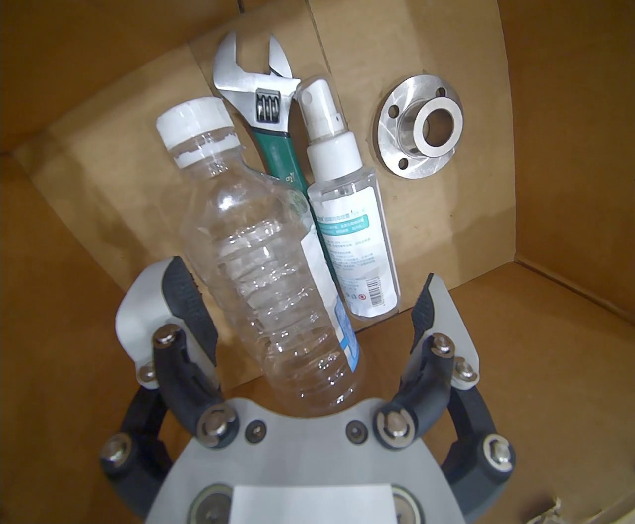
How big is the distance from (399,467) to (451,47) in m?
0.212

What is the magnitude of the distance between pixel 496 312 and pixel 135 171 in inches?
10.85

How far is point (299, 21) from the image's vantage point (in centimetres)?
12.1

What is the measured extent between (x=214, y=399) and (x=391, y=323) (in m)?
0.176

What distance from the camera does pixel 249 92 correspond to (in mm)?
124

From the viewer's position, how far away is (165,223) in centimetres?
15.4

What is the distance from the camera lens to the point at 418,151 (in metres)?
0.147

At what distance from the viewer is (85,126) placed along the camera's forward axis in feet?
0.416

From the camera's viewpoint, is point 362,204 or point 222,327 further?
point 222,327

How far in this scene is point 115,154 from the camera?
13.5 cm

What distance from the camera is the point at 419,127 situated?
5.44 inches

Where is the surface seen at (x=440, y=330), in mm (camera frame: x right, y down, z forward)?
(50, 24, 88)

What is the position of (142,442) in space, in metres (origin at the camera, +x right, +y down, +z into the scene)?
(-0.049, 0.052, 0.065)

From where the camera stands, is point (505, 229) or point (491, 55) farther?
point (505, 229)

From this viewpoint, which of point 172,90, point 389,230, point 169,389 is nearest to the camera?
point 169,389

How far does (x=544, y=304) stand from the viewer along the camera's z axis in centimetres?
17.0

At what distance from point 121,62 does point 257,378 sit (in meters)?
0.247

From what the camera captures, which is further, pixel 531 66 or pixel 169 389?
pixel 531 66

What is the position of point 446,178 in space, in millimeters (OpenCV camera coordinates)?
(102, -64, 170)

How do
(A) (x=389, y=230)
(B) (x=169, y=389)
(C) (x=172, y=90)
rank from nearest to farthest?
1. (B) (x=169, y=389)
2. (C) (x=172, y=90)
3. (A) (x=389, y=230)

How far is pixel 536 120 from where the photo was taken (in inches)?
5.70

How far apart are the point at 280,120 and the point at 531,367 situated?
217 mm

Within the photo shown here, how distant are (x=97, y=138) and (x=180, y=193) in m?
0.054
